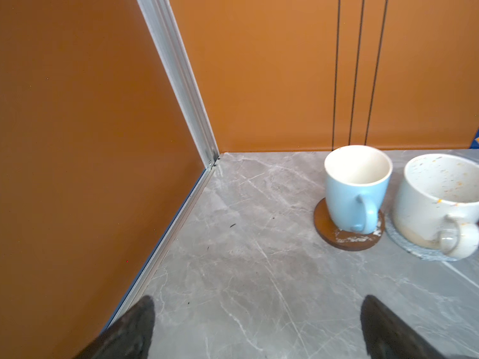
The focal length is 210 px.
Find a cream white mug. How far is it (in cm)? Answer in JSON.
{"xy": [448, 189], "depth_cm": 30.1}
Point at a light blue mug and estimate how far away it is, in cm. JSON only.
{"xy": [358, 165], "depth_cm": 31.7}
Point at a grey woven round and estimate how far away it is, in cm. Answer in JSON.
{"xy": [429, 254], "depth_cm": 29.5}
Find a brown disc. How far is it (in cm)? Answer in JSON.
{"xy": [349, 241], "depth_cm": 32.4}
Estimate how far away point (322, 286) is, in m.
0.298
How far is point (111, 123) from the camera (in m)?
0.354
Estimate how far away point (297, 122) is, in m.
0.521
